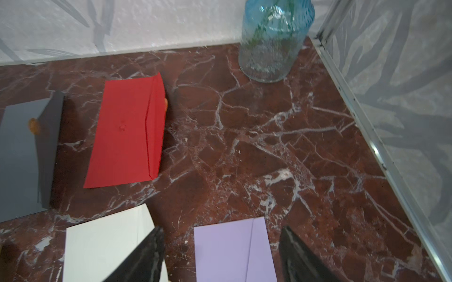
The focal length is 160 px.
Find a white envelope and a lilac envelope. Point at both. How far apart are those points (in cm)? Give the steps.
White envelope: pixel (101, 241), depth ≈ 23.6 cm
Lilac envelope: pixel (233, 253), depth ≈ 23.3 cm
Gap across the image ≈ 19.7 cm
Depth gap = 23.6 - 23.3 = 0.3 cm
Total distance = sqrt(gap across the image^2 + depth gap^2) = sqrt(19.7^2 + 0.3^2) = 19.7 cm
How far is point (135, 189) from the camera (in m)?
0.27
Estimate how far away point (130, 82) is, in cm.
35.3
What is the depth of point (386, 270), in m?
0.23
